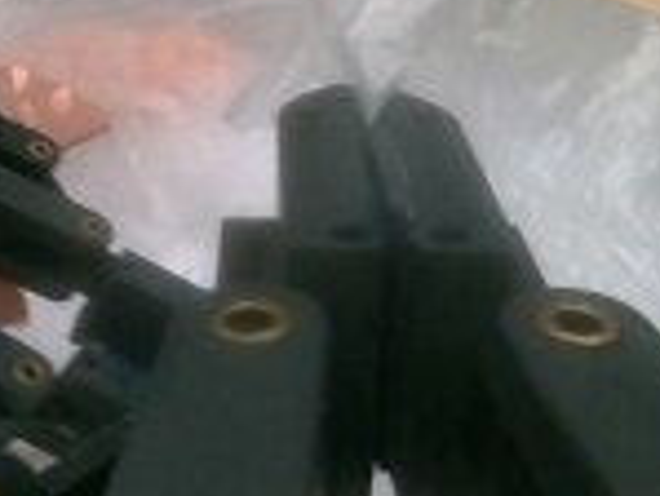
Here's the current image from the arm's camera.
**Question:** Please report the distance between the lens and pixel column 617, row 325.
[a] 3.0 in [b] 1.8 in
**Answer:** [a]

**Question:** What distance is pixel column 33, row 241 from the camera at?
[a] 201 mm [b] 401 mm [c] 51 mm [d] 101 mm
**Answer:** [a]

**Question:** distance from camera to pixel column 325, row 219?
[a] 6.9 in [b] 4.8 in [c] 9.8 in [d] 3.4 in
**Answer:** [d]

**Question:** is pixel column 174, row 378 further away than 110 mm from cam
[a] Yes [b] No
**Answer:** [b]

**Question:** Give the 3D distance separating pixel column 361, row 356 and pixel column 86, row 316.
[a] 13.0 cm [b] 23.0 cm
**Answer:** [a]

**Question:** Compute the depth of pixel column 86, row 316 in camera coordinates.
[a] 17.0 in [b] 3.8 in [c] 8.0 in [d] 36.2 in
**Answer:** [c]

